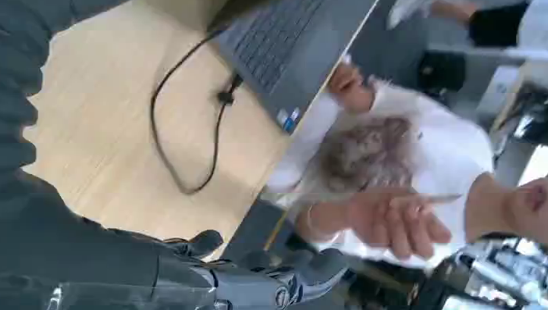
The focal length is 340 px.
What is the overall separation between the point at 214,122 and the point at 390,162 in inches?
17.62

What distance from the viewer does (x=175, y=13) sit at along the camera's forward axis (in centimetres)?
38.6

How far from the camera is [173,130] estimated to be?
1.456ft

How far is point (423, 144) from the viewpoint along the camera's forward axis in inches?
29.74

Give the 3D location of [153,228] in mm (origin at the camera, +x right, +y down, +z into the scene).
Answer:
(-173, 106, 476)

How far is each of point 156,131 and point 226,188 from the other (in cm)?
17.3

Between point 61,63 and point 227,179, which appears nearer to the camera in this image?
point 61,63

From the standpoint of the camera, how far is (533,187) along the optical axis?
2.117ft

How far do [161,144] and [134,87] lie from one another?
0.279ft

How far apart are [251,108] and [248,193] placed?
158mm

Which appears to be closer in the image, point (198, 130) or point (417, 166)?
point (198, 130)

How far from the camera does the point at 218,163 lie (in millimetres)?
525

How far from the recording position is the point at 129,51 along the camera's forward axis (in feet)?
1.197

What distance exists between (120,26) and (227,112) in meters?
0.189

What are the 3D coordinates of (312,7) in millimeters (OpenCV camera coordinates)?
(58, -223, 523)

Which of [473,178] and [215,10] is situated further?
[473,178]

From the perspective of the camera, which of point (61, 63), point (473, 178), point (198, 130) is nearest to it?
point (61, 63)

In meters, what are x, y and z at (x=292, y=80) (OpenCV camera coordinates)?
(0.029, -0.119, 0.553)

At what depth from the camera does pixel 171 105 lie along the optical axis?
0.427 m

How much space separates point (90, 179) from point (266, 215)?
5.527 ft

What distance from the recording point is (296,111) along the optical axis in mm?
592

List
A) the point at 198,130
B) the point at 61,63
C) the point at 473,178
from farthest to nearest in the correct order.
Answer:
the point at 473,178 > the point at 198,130 > the point at 61,63

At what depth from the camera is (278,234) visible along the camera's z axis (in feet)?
7.233
